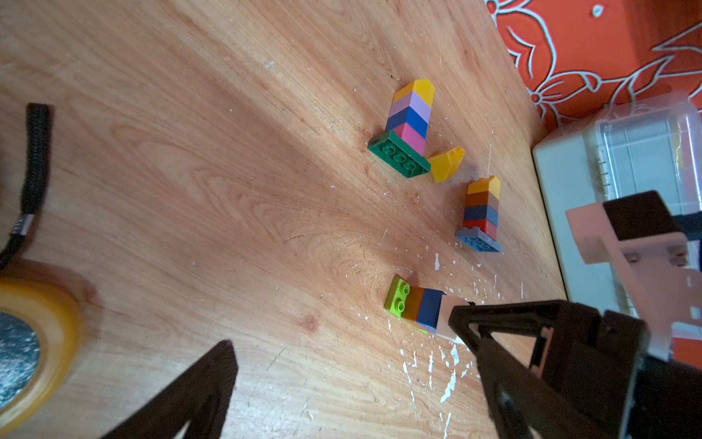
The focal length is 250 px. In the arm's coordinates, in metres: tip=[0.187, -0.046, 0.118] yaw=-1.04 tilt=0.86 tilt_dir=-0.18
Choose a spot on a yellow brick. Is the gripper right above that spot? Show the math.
Yellow brick: pixel (422, 87)
Going straight down, the gripper lands at: (266, 303)
Error right in the picture ≈ 0.146 m
Error up in the picture ≈ 0.198 m
Picture right, in the arm's axes = (cos(yaw), sin(yaw)) = (cos(-1.04), sin(-1.04)) = (0.506, -0.862)
Picture up, in the arm's axes = (-sin(yaw), cos(yaw)) = (0.862, 0.506)
Move = error right · picture right + error up · picture up = 0.146 · (0.506, -0.862) + 0.198 · (0.862, 0.506) = (0.245, -0.026) m
Goal = tip + move = (0.187, -0.046) + (0.245, -0.026) = (0.432, -0.072) m
Length of the move = √(0.245² + (-0.026)²) = 0.246 m
Lined up (within 0.02 m)? 0.246 ≥ 0.02, so no
